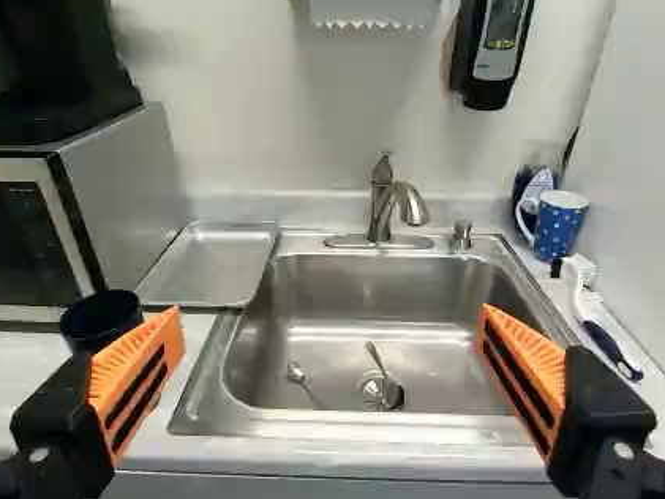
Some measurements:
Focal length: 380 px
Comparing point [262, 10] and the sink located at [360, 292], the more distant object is the sink located at [360, 292].
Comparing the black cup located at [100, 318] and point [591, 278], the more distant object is point [591, 278].
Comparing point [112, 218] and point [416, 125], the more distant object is point [416, 125].
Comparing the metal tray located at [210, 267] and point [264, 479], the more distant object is the metal tray located at [210, 267].
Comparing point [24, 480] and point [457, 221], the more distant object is point [457, 221].
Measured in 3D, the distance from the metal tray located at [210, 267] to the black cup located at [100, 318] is 32.4 cm.
